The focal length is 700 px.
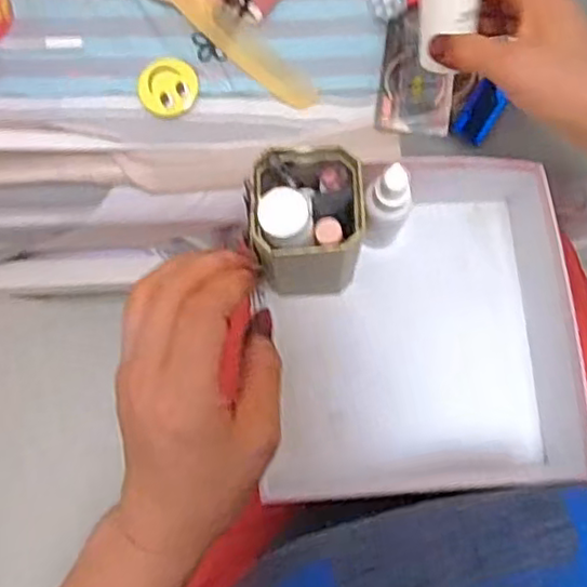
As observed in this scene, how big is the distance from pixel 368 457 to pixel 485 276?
15.6 centimetres

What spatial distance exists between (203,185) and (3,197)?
5.81 inches

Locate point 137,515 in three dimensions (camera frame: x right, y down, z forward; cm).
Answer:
(-7.0, 9.6, 35.1)

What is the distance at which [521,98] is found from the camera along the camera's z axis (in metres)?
0.360

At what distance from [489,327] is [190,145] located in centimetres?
25.9

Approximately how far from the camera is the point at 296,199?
0.395 metres

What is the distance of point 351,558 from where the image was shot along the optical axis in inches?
12.43

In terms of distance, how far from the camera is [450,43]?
379mm

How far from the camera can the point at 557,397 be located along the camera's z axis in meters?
0.515

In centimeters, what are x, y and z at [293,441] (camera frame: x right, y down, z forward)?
(0.1, 9.6, 50.7)

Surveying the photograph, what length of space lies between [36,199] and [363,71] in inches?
10.31

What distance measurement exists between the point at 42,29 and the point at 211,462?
0.343 m

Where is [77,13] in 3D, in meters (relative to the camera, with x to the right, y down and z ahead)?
(-0.161, -0.208, 0.496)

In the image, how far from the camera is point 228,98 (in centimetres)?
50.1

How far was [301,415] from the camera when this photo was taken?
0.512m

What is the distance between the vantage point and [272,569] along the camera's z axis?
0.323 meters

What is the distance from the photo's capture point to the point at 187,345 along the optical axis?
326mm

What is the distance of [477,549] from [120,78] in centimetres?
38.1
